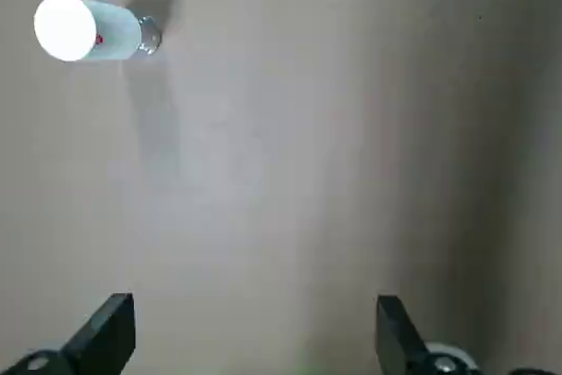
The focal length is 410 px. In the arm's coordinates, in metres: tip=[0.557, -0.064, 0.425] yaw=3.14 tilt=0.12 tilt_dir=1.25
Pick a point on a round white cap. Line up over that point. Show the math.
Round white cap: at (64, 23)
Where the gripper would land: (291, 130)
Gap right in the picture ≈ -0.202 m
Gap up in the picture ≈ 0.126 m
Picture right, in the arm's axes = (cos(yaw), sin(yaw)) = (cos(3.14), sin(3.14)) = (-1.000, 0.002)
Picture up, in the arm's axes = (-sin(yaw), cos(yaw)) = (-0.002, -1.000)
Move = gap right × picture right + gap up × picture up = -0.202 × (-1.000, 0.002) + 0.126 × (-0.002, -1.000) = (0.202, -0.126) m
New position = tip + move = (0.557, -0.064) + (0.202, -0.126) = (0.759, -0.190) m
Length of the move = √(0.202² + (-0.126)²) = 0.238 m
Lined up to begin with (within 0.02 m)? 0.238 ≥ 0.02, so no
